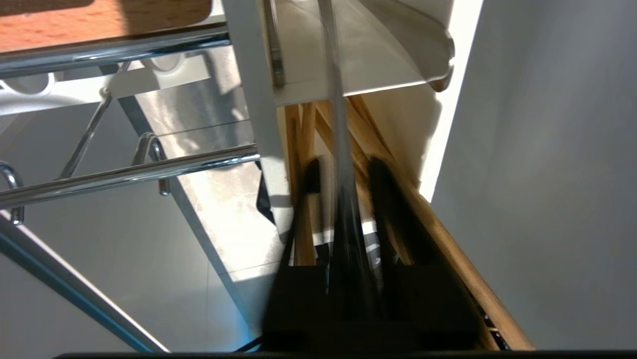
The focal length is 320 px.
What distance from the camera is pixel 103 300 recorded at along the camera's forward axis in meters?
0.473

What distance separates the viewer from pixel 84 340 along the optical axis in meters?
0.427

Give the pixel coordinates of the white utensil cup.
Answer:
(397, 60)

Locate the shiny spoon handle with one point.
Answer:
(334, 100)

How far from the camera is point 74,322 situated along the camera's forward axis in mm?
415
